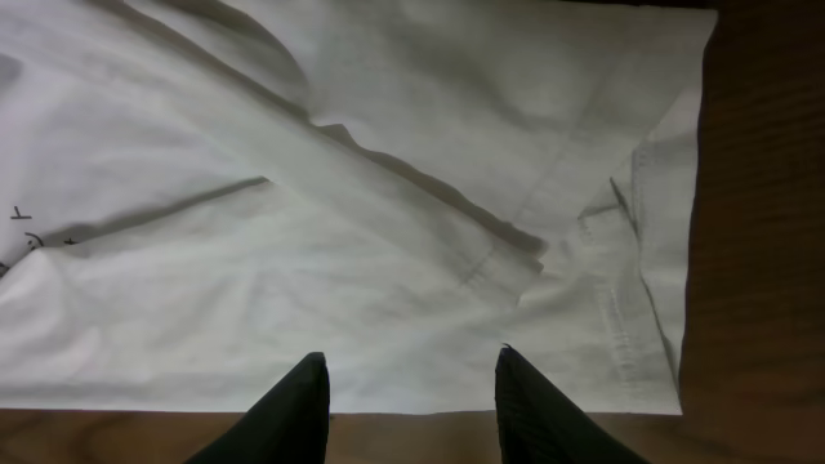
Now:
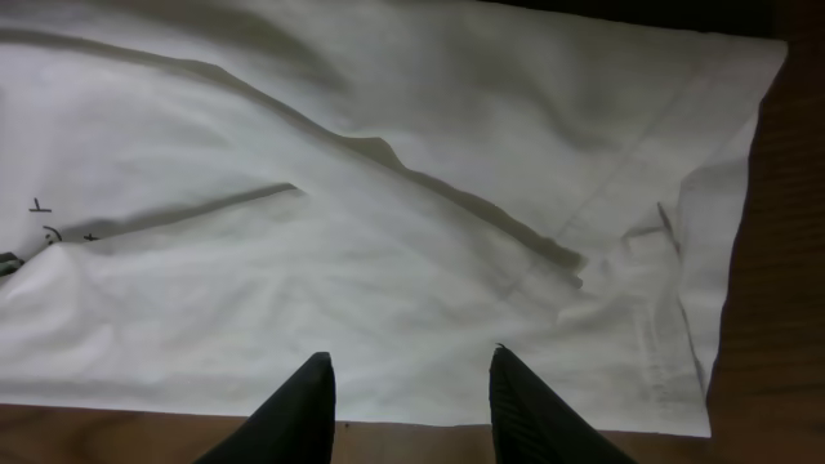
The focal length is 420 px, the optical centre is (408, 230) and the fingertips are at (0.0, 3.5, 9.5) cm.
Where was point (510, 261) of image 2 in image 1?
[472, 245]
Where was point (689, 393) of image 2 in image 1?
[657, 372]
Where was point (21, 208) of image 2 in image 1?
[4, 215]
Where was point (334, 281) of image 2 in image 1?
[305, 273]
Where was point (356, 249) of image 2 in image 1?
[325, 240]
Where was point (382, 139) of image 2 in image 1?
[344, 126]
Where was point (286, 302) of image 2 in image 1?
[262, 297]
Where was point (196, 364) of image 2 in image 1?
[181, 362]
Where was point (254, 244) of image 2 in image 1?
[225, 240]
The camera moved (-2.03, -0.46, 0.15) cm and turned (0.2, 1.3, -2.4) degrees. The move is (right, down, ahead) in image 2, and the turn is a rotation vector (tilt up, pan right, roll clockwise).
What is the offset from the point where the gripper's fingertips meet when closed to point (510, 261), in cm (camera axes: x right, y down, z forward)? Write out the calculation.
Same point in image 1: (472, 245)
Lens distortion: small
Corrected for the turn = (472, 245) rotated by (-0.2, -1.3, 2.4) degrees = (462, 249)
Parallax in x = 462 - 510 = -48 px
Pixels from centre = 462 - 408 = 54 px
Depth = (focal length · move right - pixels from centre · move ahead) / parallax = (420 · (-2.03) - 54 · 0.15) / (-48) = (-852.6 - 8.1) / (-48) = -860.7 / (-48) = 17.9 cm
Right of the camera = (x - centre x) · depth / focal length = (510 - 408) · 17.9 / 420 = 4.3 cm
Down from the camera = (y - centre y) · depth / focal length = (261 - 230) · 17.9 / 420 = 1.3 cm
From the fingertips = (right, down, depth) - fingertips = (4.3, 1.3, 17.9) - (0.0, 3.5, 9.5) = (4.3, -2.2, 8.4) cm
Would closing now pinch that exact spot? no
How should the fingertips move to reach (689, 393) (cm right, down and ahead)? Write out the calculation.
Same point in image 1: (657, 372)
Lens distortion: small
Corrected for the turn = (657, 372) rotated by (-0.2, -1.3, 2.4) degrees = (639, 382)
Parallax in x = 639 - 689 = -50 px
Pixels from centre = 639 - 408 = 231 px
Depth = (focal length · move right - pixels from centre · move ahead) / parallax = (420 · (-2.03) - 231 · 0.15) / (-50) = (-852.6 - 34.65) / (-50) = -887.25 / (-50) = 17.7 cm
Right of the camera = (x - centre x) · depth / focal length = (689 - 408) · 17.7 / 420 = 11.8 cm
Down from the camera = (y - centre y) · depth / focal length = (393 - 230) · 17.7 / 420 = 6.9 cm
From the fingertips = (right, down, depth) - fingertips = (11.8, 6.9, 17.7) - (0.0, 3.5, 9.5) = (11.8, 3.4, 8.2) cm
Would closing now pinch that exact spot? no
